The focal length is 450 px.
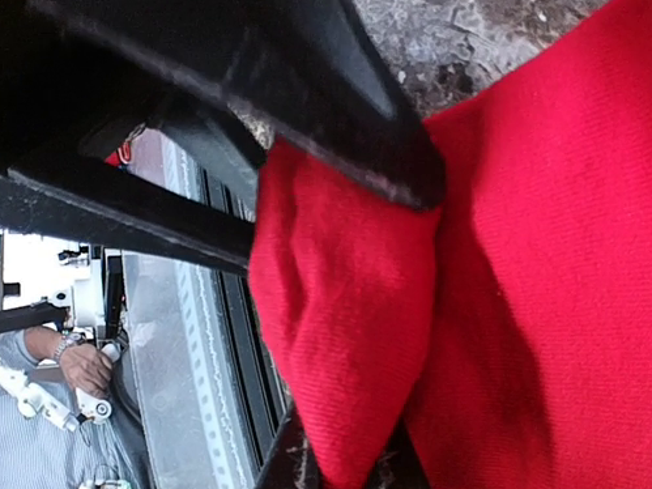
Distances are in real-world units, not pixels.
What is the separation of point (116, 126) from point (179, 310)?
0.719ft

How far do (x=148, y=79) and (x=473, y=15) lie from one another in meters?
0.073

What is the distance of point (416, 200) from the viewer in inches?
2.88

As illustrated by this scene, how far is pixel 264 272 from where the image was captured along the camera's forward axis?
0.082 metres

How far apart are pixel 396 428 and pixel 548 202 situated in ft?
0.141

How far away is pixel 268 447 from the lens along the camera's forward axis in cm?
17.9

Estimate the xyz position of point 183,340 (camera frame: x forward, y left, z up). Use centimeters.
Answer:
(28.7, 9.6, -6.4)

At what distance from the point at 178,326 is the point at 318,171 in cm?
25.1

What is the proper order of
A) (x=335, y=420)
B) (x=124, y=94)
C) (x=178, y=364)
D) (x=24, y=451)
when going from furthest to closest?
(x=24, y=451) > (x=178, y=364) > (x=124, y=94) > (x=335, y=420)

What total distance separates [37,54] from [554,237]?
0.097 metres

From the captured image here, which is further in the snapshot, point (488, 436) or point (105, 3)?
point (488, 436)

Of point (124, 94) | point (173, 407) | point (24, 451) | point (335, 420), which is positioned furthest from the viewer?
point (24, 451)

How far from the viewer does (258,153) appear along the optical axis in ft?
0.335

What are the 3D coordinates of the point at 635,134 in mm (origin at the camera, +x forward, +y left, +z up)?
(51, -43, 16)

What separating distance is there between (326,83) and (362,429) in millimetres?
52

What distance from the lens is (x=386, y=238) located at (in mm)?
75

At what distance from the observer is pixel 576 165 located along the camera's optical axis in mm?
60

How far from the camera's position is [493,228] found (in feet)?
0.243

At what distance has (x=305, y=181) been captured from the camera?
83mm

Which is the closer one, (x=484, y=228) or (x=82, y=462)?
(x=484, y=228)

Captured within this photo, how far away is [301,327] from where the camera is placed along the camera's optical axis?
0.242ft

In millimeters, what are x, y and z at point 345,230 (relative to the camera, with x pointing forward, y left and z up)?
(76, -3, 2)
